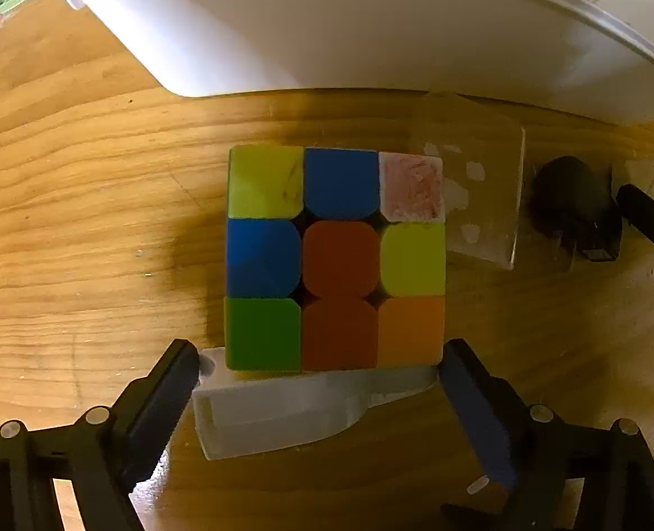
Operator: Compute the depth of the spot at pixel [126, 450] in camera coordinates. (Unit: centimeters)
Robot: around 5.8cm
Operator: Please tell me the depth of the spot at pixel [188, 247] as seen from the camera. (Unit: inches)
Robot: around 5.0in
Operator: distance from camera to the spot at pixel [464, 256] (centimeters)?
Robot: around 13.8cm
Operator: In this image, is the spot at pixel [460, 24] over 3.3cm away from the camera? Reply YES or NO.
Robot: YES
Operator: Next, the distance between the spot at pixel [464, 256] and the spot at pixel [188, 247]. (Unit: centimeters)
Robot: around 11.3cm
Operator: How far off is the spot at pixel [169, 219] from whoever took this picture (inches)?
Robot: around 4.9in
